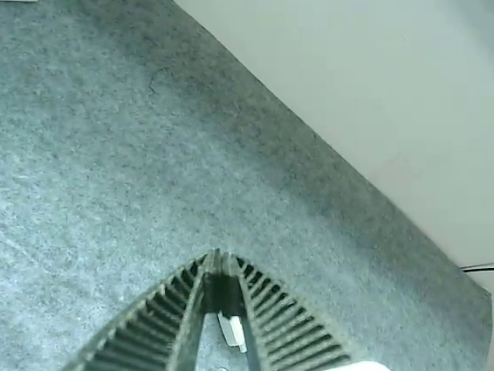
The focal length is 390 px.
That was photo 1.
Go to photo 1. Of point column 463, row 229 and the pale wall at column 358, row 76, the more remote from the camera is point column 463, row 229.
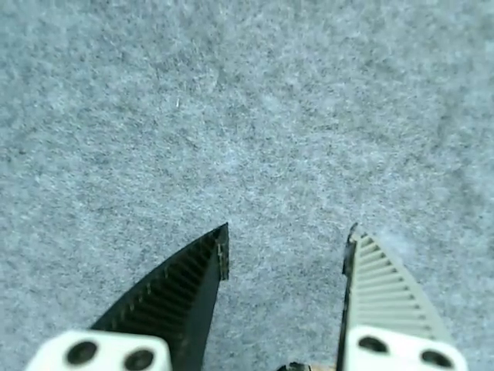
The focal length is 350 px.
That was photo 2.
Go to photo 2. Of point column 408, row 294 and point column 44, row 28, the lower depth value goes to point column 408, row 294.
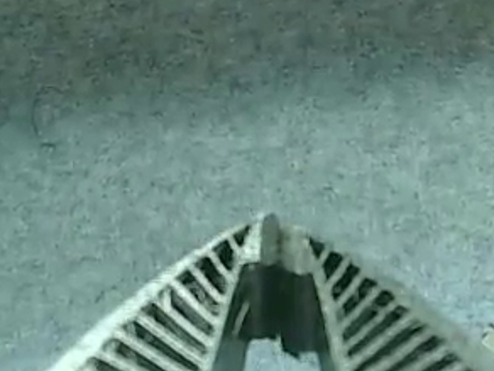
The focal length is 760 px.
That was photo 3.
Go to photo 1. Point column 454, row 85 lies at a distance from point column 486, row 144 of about 8.3 centimetres.
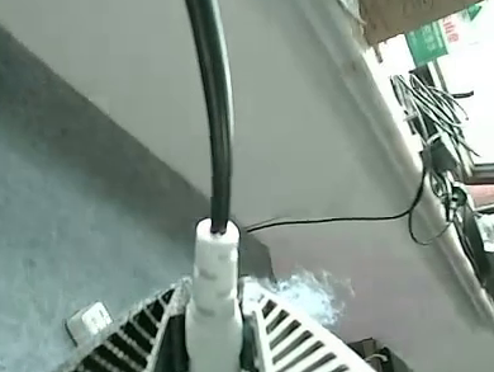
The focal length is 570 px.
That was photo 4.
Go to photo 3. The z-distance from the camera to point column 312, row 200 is 38.7 centimetres.
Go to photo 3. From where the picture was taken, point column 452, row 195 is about 38.2 centimetres away.
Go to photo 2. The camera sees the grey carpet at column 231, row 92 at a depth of 13.1 centimetres.
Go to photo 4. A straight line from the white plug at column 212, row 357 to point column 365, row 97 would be 51.8 centimetres long.
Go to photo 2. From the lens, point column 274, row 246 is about 15.5 centimetres away.
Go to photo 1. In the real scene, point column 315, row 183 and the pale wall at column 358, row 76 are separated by 12.8 centimetres, point to point.
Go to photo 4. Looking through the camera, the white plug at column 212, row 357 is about 12.5 centimetres away.
